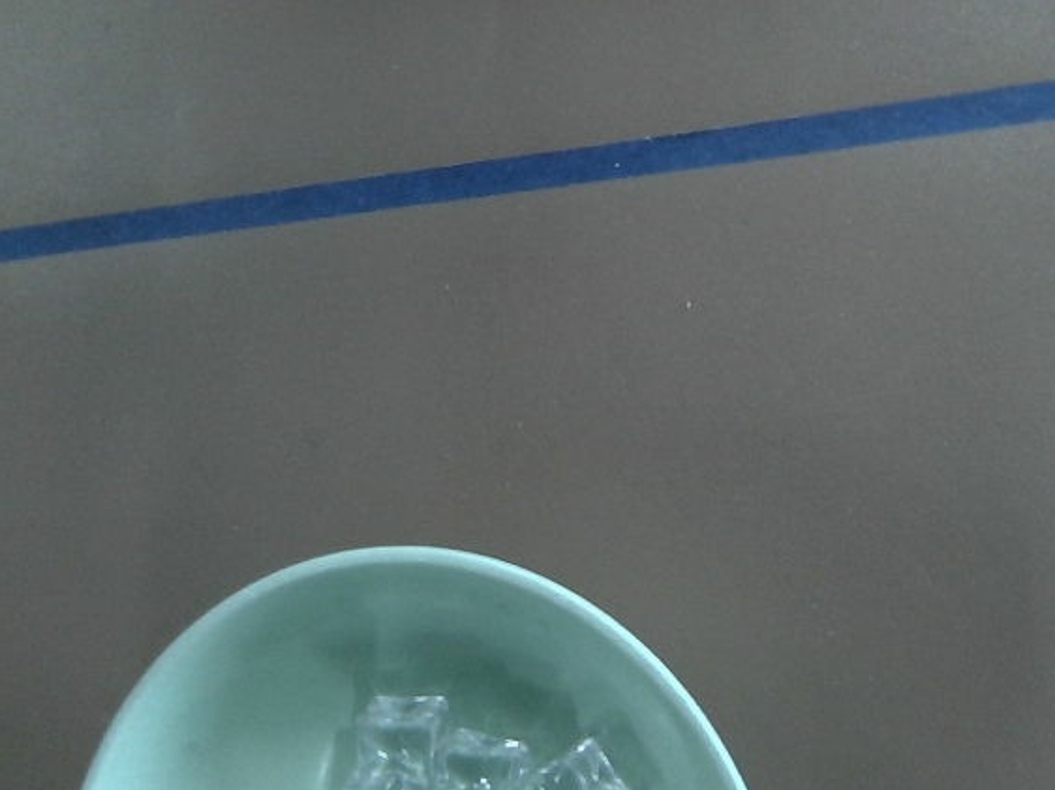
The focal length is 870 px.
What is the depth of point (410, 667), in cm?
20.3
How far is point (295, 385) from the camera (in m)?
0.234
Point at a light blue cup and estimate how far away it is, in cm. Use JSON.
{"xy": [214, 775], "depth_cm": 19.1}
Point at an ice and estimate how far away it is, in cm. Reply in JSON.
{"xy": [477, 766], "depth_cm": 20.1}
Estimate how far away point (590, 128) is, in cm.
22.7
